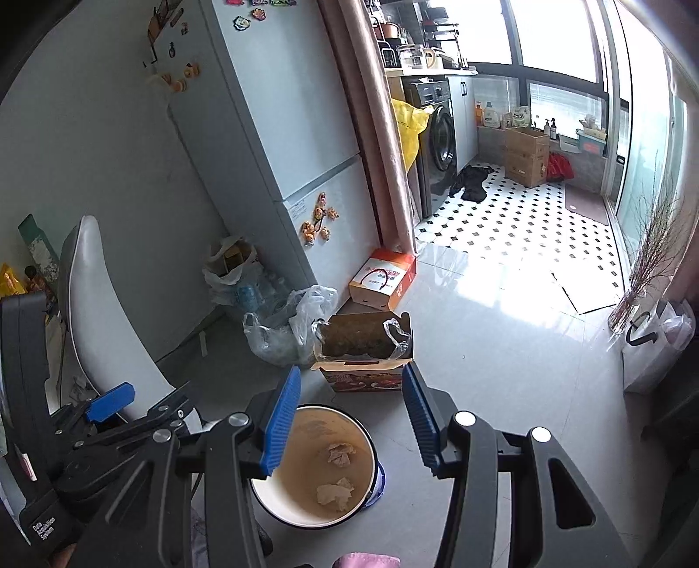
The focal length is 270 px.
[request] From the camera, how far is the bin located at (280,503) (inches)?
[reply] Depth: 15.9 in.
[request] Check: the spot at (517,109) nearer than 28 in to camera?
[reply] no
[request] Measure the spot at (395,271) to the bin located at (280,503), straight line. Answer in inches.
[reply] Close to 38.5 in.
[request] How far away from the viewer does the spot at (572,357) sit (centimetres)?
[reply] It's 76.6 cm away.
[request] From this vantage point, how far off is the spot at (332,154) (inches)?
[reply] Looks like 34.1 in.
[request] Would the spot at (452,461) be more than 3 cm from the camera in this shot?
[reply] yes
